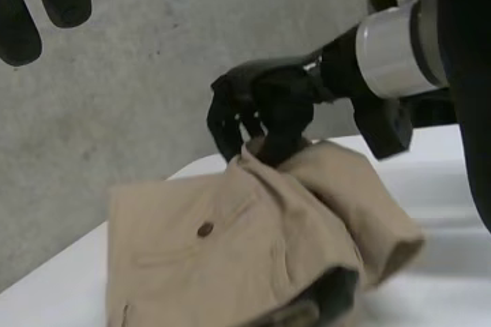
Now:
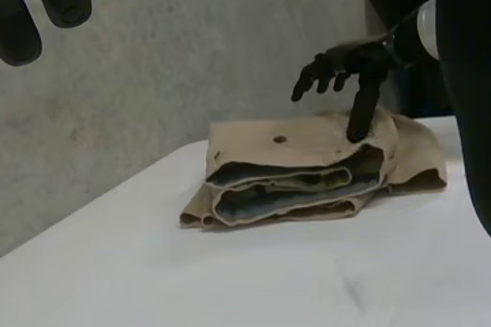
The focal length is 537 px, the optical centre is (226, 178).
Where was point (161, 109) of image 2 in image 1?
[170, 125]
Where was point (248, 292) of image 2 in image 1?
hidden
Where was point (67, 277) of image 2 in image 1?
[87, 299]
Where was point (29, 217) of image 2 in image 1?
[46, 238]
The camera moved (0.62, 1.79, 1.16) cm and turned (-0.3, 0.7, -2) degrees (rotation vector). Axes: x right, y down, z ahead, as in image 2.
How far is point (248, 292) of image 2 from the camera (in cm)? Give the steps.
Match in image 1: hidden, so can't triangulate
Estimated depth ≈ 45.6 cm
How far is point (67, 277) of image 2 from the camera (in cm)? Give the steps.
Match in image 1: (87, 299)
Lens distortion: small
Corrected for the turn = (87, 299) rotated by (0.3, -0.7, 2) degrees = (76, 291)
Shift in y = 291 - 277 = 14 px
Pixels from centre = 291 - 178 = 113 px
Depth = (focal length × move down - pixels from centre × move ahead) / shift = (537 × 1.79 - 113 × 1.16) / 14 = (961.23 - 131.08) / 14 = 830.15 / 14 = 59.3 cm
